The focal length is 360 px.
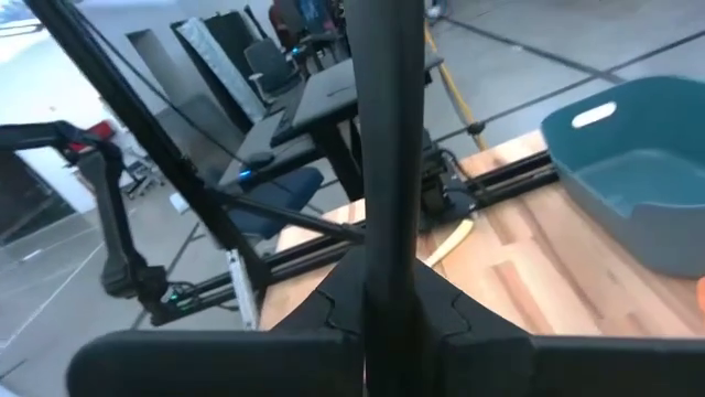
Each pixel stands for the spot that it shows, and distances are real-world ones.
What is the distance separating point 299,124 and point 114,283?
0.604m

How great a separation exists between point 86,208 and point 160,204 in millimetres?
1442

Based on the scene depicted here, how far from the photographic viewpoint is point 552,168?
23.38 inches

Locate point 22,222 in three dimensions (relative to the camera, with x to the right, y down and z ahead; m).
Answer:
(-4.368, 0.282, 4.730)

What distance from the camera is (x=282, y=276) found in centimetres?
69.3

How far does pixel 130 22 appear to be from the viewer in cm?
466.4

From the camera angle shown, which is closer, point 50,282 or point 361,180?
point 361,180

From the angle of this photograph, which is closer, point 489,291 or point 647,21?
point 489,291

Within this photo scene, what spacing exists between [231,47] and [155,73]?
114.0cm

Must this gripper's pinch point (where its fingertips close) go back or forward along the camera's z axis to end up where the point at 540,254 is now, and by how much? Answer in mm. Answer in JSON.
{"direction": "forward", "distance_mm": 381}

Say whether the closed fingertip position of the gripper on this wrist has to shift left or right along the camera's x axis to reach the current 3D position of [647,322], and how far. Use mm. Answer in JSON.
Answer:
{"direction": "right", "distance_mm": 298}

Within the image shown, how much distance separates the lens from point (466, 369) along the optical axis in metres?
0.052

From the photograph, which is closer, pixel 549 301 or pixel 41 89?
pixel 549 301

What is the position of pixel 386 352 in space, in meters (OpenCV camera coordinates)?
(0.008, 0.033, 0.078)

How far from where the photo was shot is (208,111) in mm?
2060

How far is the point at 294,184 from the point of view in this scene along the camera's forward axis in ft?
5.224

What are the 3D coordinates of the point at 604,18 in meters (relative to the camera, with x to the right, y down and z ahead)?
(2.361, -1.692, 3.272)

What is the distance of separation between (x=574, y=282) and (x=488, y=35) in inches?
184.45

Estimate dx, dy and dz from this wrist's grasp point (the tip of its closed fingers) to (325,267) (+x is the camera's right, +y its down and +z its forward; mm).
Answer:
(-55, 105, 560)

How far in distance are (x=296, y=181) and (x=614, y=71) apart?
2.381 m

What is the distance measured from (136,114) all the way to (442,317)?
584 millimetres

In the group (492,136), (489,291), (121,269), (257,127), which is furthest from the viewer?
(492,136)

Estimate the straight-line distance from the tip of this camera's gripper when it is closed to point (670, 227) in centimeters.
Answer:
38.0

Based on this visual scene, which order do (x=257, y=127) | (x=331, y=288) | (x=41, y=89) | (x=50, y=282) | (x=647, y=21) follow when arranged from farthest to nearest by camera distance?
(x=41, y=89) → (x=50, y=282) → (x=647, y=21) → (x=257, y=127) → (x=331, y=288)

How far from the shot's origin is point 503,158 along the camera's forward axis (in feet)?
2.292

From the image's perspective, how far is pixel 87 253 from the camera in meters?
4.179

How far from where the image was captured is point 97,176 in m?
0.627
